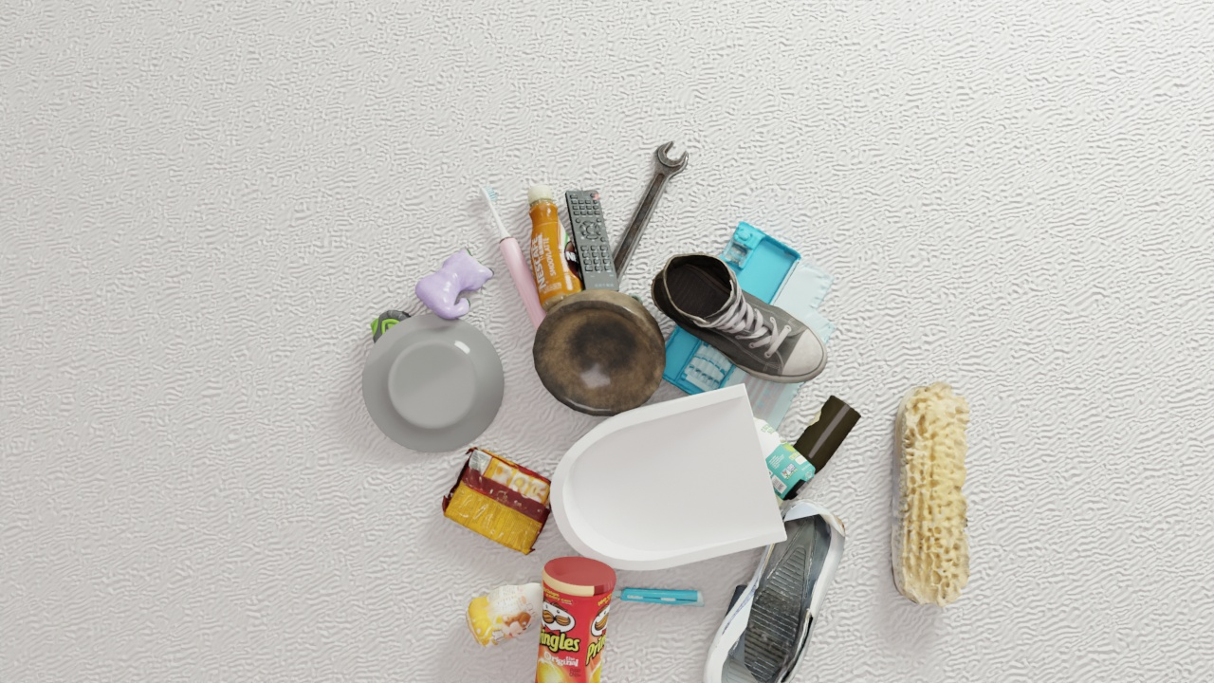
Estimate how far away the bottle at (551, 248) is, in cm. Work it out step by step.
Edges: (528, 190), (563, 298)
Physical span parallel to the image plane ≈ 14.6 cm
Span in the image = √((563 − 528)² + (298 − 190)²) = 114 px
Focal length ≈ 870 px
Distance = focal length × physical span ÷ span in the image = 870 × 14.6 ÷ 114 = 111.4 cm
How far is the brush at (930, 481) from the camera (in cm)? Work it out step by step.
Edges: (930, 384), (930, 603)
Physical span parallel to the image plane ≈ 27.0 cm
Span in the image = 603 − 384 = 219 px
Distance = focal length × physical span ÷ span in the image = 870 × 27.0 ÷ 219 = 107.3 cm
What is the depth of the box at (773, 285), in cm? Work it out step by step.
Edges: (776, 239), (688, 393)
Physical span parallel to the image plane ≈ 22.7 cm
Span in the image = √((776 − 688)² + (393 − 239)²) = 177 px
Distance = focal length × physical span ÷ span in the image = 870 × 22.7 ÷ 177 = 111.6 cm
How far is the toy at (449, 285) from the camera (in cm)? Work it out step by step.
Edges: (475, 258), (431, 310)
Physical span parallel to the image plane ≈ 8.8 cm
Span in the image = √((475 − 431)² + (310 − 258)²) = 68 px
Distance = focal length × physical span ÷ span in the image = 870 × 8.8 ÷ 68 = 112.6 cm
